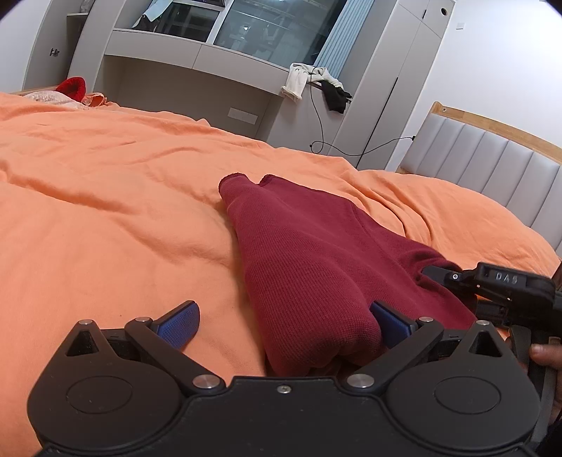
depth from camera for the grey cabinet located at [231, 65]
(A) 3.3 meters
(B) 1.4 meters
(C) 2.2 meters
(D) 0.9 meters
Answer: B
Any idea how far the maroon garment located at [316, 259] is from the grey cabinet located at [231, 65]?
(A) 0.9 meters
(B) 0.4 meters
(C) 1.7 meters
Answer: C
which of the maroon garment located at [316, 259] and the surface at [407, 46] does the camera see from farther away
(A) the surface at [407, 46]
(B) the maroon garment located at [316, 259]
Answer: A
